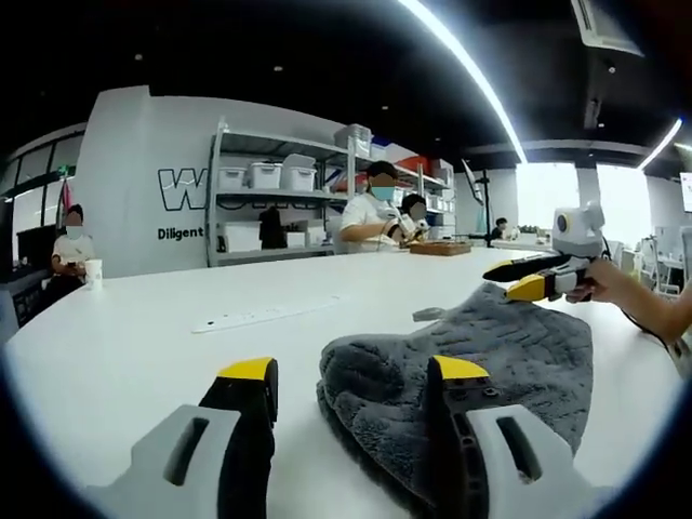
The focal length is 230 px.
Estimate depth: point (x=262, y=109). Answer in feet. Format: JSON
Answer:
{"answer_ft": 8}
How far off is point (x=414, y=265) from whoever took this picture? Answer in feet. Format: JSON
Answer:
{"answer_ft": 3}
Order point (x=502, y=237) and point (x=284, y=436) by distance to the camera: which is closest? Format: JSON
Answer:
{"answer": "point (x=284, y=436)"}
Depth estimate for point (x=177, y=185), please. Answer in feet. Format: JSON
Answer:
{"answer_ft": 6}
How far is point (x=430, y=108) from where the picture was taken? Answer in feet. Format: JSON
Answer:
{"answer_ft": 9}
